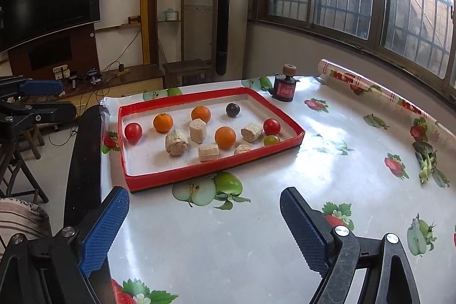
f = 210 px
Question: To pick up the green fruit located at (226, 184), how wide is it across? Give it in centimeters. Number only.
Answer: 3.9

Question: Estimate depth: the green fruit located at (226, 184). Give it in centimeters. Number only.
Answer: 27.4

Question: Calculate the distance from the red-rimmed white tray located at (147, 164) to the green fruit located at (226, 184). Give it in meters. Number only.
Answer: 0.122

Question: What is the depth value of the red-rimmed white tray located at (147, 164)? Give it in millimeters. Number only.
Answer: 300

